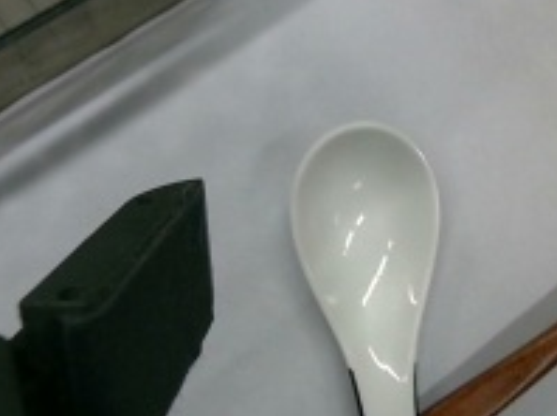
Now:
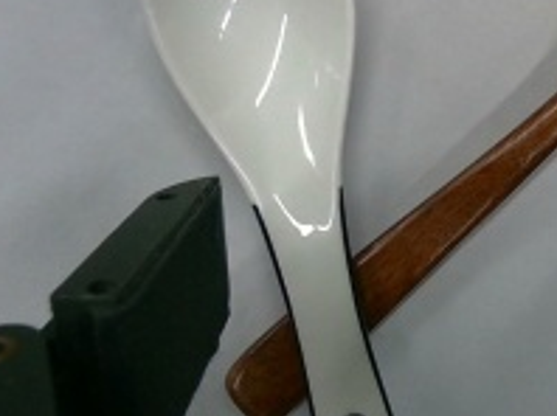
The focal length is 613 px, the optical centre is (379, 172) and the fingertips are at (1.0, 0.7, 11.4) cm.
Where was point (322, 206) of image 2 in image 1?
[402, 368]
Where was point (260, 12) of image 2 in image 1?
[373, 236]
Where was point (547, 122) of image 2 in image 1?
out of view
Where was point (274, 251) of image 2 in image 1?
[360, 397]
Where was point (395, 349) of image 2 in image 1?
out of view
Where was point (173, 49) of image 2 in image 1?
[309, 256]
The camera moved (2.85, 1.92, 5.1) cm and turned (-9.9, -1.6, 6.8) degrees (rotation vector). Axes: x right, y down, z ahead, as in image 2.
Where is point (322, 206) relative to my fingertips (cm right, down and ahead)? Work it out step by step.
Match in image 1: (402, 368)
Lens distortion: small
With the camera's turn undone = (402, 368) rotated by (9.9, 1.6, -6.8) degrees = (434, 252)
Parallax in x = 434 - 322 = 112 px
Pixels from centre = 434 - 379 = 55 px
Depth = (focal length * move right - pixels from centre * move ahead) / parallax = (613 * 2.85 - 55 * 5.1) / 112 = (1747.05 - 280.5) / 112 = 1466.55 / 112 = 13.1 cm
Right of the camera = (x - centre x) * depth / focal length = (322 - 379) * 13.1 / 613 = -1.2 cm
Down from the camera = (y - centre y) * depth / focal length = (206 - 172) * 13.1 / 613 = 0.7 cm
Offset = (right, down, depth) - fingertips = (-1.2, 0.7, 13.1) - (1.0, 0.7, 11.4) = (-2.2, 0.0, 1.7) cm
Is that point where the fingertips would close? no
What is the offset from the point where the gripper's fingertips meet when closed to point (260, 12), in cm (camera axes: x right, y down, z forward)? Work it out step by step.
Match in image 1: (373, 236)
Lens distortion: small
With the camera's turn undone = (373, 236) rotated by (9.9, 1.6, -6.8) degrees = (391, 129)
Parallax in x = 391 - 260 = 131 px
Pixels from centre = 391 - 379 = 12 px
Depth = (focal length * move right - pixels from centre * move ahead) / parallax = (613 * 2.85 - 12 * 5.1) / 131 = (1747.05 - 61.2) / 131 = 1685.85 / 131 = 12.9 cm
Right of the camera = (x - centre x) * depth / focal length = (260 - 379) * 12.9 / 613 = -2.5 cm
Down from the camera = (y - centre y) * depth / focal length = (12 - 172) * 12.9 / 613 = -3.4 cm
Offset = (right, down, depth) - fingertips = (-2.5, -3.4, 12.9) - (1.0, 0.7, 11.4) = (-3.5, -4.1, 1.5) cm
Is that point where the fingertips would close? no
